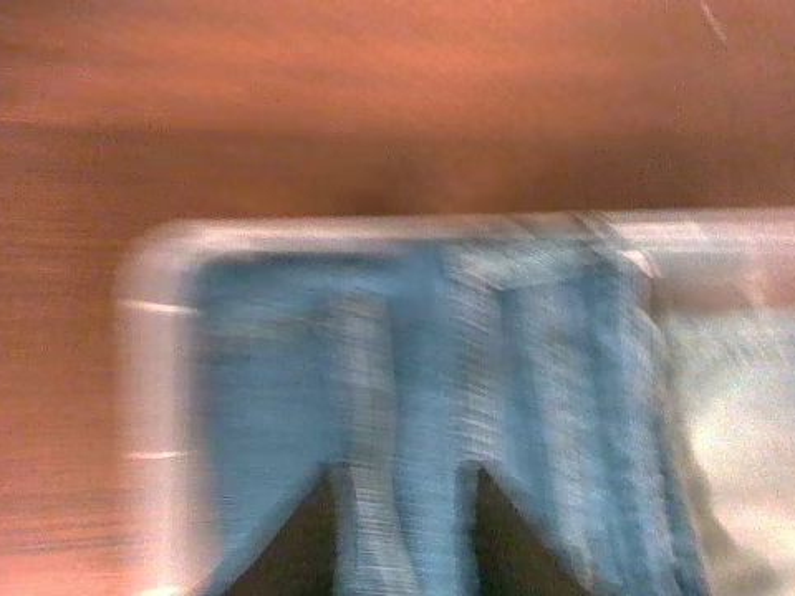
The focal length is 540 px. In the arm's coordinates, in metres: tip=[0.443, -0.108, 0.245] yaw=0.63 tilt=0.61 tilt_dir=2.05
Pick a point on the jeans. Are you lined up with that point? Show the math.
Jeans: at (375, 346)
Going straight down, the gripper lands at: (377, 427)
Error right in the picture ≈ -0.001 m
Error up in the picture ≈ 0.032 m
Picture right, in the arm's axes = (cos(yaw), sin(yaw)) = (cos(0.63), sin(0.63)) = (0.808, 0.589)
Picture up, in the arm's axes = (-sin(yaw), cos(yaw)) = (-0.589, 0.808)
Move = error right * picture right + error up * picture up = -0.001 * (0.808, 0.589) + 0.032 * (-0.589, 0.808) = (-0.020, 0.025) m
Target = tip + move = (0.443, -0.108) + (-0.020, 0.025) = (0.423, -0.083) m
Distance to move = sqrt((-0.020)^2 + 0.025^2) = 0.032 m
Lined up (within 0.02 m)? 0.032 >= 0.02, so no
